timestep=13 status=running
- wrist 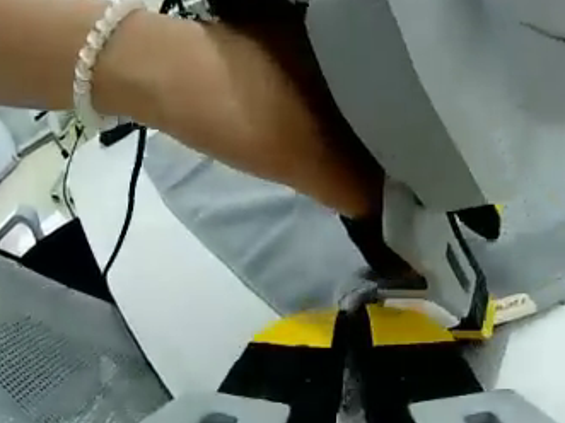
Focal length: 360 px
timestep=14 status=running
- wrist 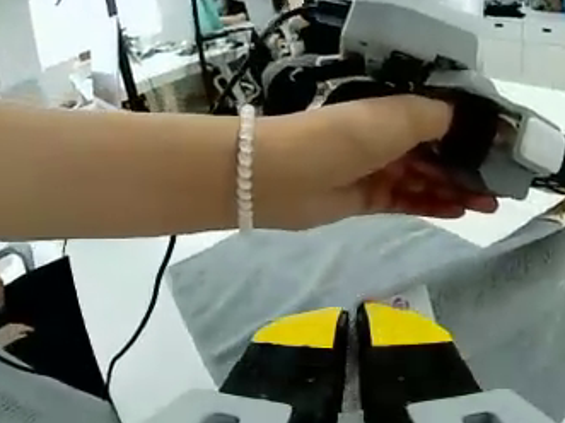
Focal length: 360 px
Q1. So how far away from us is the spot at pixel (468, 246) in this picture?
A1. Roughly 41.8cm

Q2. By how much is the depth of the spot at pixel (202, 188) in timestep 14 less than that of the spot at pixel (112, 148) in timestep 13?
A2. 45.8cm

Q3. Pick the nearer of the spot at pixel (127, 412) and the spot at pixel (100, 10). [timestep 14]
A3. The spot at pixel (127, 412)

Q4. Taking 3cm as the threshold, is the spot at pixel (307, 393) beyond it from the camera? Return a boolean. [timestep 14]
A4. True

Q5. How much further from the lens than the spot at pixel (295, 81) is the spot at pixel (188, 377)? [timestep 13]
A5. Roughly 14.9cm

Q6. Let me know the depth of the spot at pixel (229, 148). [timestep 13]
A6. Roughly 10.1cm

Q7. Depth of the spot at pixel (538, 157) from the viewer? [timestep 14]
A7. Roughly 13.1cm

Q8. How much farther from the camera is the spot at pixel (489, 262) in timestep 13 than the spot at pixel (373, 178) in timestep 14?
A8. 3.6cm

